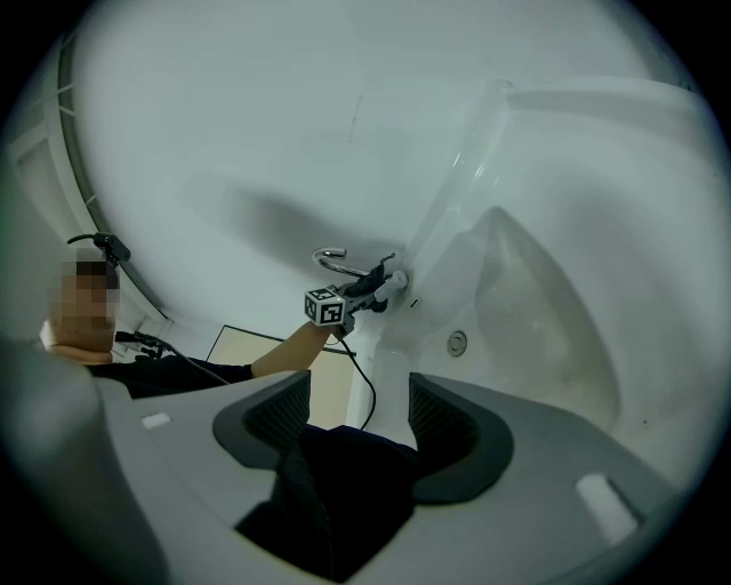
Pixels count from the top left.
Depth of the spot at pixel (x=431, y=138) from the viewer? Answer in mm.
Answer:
264 mm
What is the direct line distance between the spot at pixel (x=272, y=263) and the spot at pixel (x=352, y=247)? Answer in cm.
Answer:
30.7 cm
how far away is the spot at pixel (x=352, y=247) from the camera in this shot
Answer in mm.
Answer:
495 mm
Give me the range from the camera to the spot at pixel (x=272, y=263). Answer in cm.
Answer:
57.8 cm
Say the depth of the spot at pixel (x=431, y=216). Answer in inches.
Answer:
15.4 in
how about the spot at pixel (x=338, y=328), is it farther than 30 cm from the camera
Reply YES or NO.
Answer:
YES
